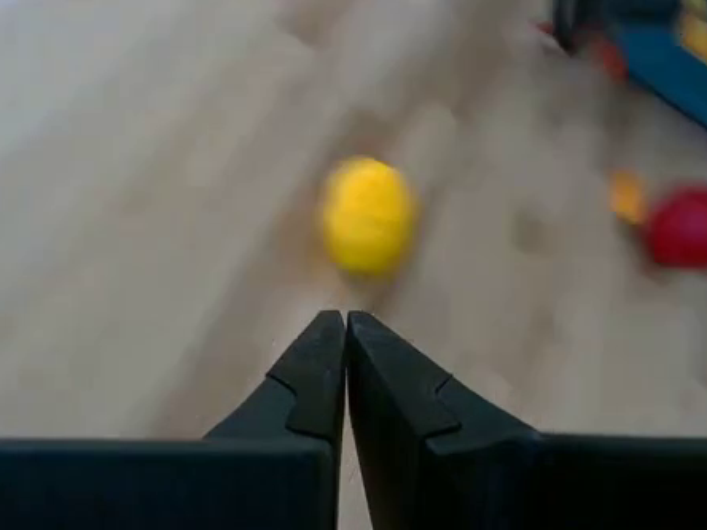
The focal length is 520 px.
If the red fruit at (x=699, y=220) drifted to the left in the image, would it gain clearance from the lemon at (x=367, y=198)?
no
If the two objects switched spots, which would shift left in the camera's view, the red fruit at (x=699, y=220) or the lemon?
the red fruit
